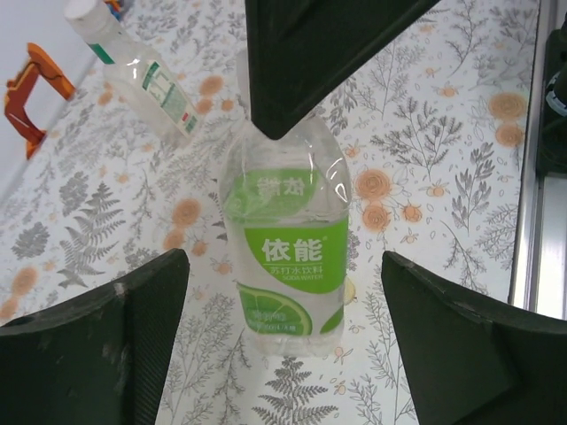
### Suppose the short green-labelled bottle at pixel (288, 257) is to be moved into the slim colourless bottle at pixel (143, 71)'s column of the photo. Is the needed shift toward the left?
yes

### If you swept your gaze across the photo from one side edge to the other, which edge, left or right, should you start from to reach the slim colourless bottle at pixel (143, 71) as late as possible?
right

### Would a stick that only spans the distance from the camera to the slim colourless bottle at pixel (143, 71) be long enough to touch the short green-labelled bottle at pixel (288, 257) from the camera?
yes

